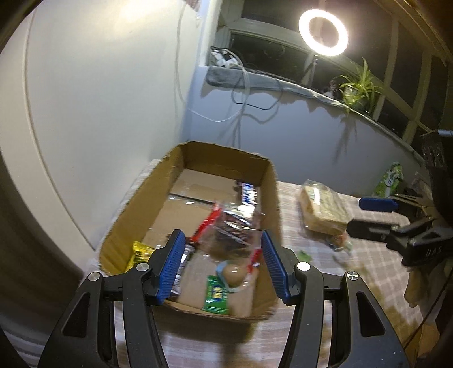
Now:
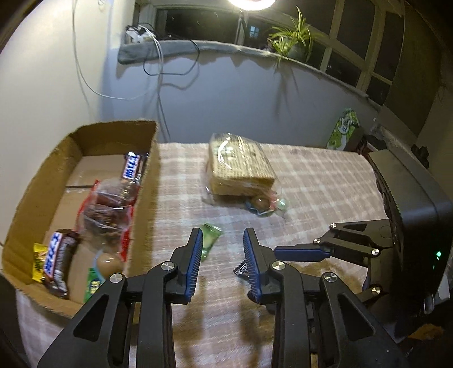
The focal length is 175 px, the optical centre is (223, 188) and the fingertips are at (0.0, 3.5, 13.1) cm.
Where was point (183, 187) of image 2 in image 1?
[283, 220]
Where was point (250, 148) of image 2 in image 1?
[334, 198]
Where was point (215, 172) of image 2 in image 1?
[317, 214]
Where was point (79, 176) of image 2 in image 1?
[186, 187]
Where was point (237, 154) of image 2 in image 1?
[329, 202]
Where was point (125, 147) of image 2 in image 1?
[230, 172]
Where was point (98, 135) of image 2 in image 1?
[207, 154]
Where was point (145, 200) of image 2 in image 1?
[272, 227]
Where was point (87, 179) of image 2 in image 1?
[196, 193]
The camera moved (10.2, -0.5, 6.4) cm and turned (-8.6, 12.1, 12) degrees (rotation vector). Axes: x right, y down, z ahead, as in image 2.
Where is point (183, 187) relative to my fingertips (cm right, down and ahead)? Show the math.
In image 1: (283, 220)
Lens distortion: too large to triangulate
Depth by eye ~ 23.8 cm
Right of the camera = (x - centre x) * depth / focal length = (183 - 223) * 23.8 / 175 = -5.4 cm
Down from the camera = (y - centre y) * depth / focal length = (187 - 188) * 23.8 / 175 = -0.1 cm
From the fingertips = (right, down, depth) - fingertips = (-5.4, -0.1, 23.8) - (0.0, 3.5, 13.1) = (-5.4, -3.6, 10.7) cm
Would closing now pinch that exact spot? no
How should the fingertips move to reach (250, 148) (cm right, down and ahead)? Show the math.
In image 1: (334, 198)
Lens distortion: too large to triangulate
Depth by eye ~ 25.0 cm
Right of the camera ~ 4.0 cm
Down from the camera ~ -5.8 cm
From the fingertips = (right, down, depth) - fingertips = (4.0, -5.8, 25.0) - (0.0, 3.5, 13.1) = (4.0, -9.3, 11.9) cm
Would closing now pinch that exact spot? no
